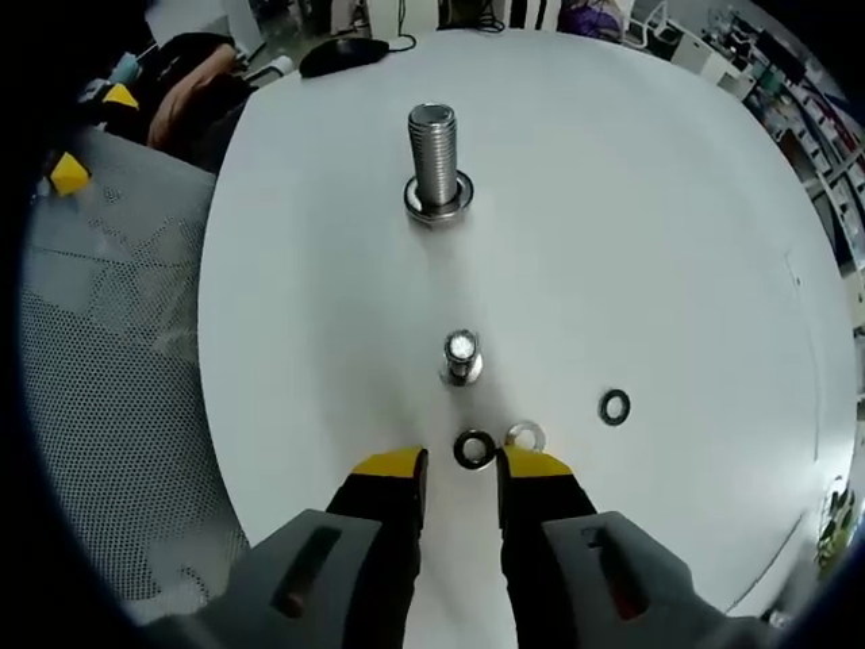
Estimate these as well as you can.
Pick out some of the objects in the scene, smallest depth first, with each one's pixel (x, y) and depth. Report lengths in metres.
1. black rubber ring: [485, 438]; 0.128 m
2. silver metal bolt: [438, 192]; 0.130 m
3. silver metal washer: [525, 427]; 0.133 m
4. silver metal washer: [452, 212]; 0.140 m

